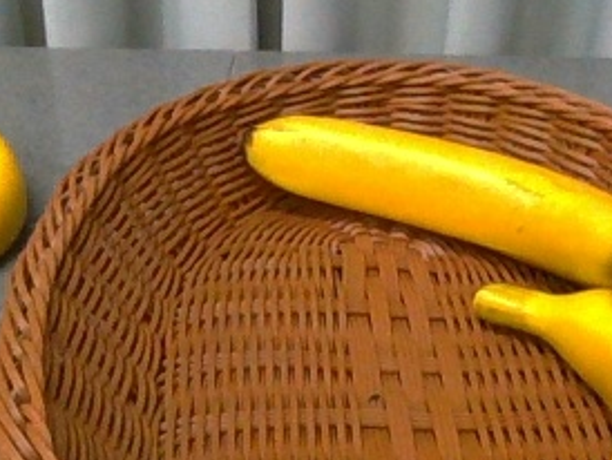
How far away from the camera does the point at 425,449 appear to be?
0.299m

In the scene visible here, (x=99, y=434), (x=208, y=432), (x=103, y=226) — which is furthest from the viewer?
(x=103, y=226)

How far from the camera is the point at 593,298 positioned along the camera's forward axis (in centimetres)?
33.1

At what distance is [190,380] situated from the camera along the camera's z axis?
12.62 inches

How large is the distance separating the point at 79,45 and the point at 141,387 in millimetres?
401

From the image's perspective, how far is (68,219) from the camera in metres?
0.307

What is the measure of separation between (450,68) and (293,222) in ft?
0.342

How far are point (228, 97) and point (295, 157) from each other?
4.2 centimetres

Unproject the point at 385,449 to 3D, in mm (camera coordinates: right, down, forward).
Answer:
(26, 72, 298)

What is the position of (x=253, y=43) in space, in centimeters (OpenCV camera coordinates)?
(-3.9, -13.6, 64.2)

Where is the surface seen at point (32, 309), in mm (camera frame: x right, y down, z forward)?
(-84, 24, 269)

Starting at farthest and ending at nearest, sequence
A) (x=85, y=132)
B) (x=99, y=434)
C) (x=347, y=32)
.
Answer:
(x=347, y=32) > (x=85, y=132) > (x=99, y=434)

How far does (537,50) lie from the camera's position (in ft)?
2.206

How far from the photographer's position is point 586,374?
12.50 inches

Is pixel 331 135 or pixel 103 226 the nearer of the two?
pixel 103 226

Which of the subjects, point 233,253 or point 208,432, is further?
point 233,253

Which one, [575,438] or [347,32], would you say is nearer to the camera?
[575,438]

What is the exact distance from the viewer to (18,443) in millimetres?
220

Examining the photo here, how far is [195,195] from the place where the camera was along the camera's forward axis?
1.268 feet

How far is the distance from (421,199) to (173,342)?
0.123 m

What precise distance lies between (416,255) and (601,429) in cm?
11.1

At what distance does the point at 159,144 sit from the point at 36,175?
12.6 centimetres

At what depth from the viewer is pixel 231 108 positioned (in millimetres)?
398
